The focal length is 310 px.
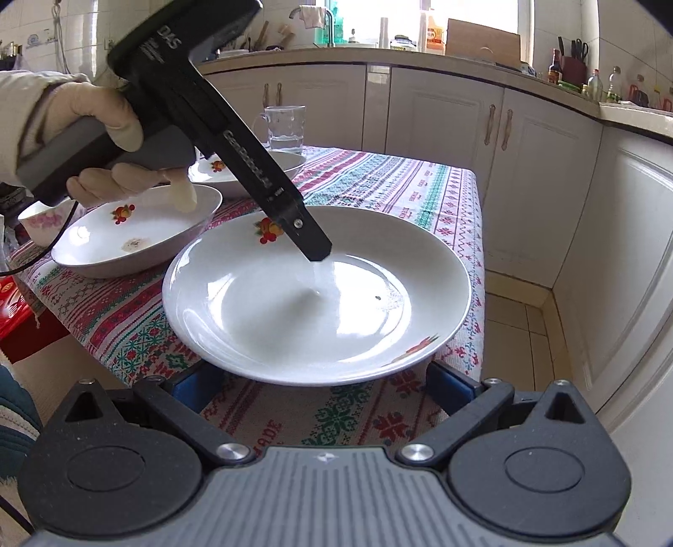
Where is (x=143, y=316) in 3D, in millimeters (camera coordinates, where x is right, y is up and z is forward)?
(-125, -19, 189)

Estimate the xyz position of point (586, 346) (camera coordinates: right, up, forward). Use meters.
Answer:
(0.729, -0.158, 0.640)

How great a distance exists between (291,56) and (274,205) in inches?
43.63

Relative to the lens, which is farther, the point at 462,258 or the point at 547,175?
the point at 547,175

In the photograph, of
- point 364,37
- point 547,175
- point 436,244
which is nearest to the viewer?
point 436,244

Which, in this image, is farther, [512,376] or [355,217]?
[512,376]

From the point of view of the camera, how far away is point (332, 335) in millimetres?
163

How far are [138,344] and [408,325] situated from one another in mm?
161

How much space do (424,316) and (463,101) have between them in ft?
3.246

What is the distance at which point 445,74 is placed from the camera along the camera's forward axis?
0.785 metres

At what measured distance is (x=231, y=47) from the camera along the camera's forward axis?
52.51 inches

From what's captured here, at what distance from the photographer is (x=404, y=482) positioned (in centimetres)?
4.8

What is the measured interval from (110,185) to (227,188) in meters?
0.190

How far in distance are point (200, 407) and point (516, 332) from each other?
3.758 ft

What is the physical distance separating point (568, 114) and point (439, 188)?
780 mm

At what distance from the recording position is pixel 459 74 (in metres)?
0.761

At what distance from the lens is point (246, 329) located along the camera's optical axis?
0.536ft

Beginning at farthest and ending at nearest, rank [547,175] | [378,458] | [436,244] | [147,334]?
[547,175], [436,244], [147,334], [378,458]

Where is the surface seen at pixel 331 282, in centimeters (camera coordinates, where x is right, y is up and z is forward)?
(0.3, 0.5, 19.9)

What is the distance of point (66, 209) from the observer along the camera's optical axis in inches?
10.59

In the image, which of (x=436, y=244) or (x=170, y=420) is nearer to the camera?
(x=170, y=420)

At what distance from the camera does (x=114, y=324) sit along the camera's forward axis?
179mm

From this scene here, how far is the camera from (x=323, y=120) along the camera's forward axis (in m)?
1.052
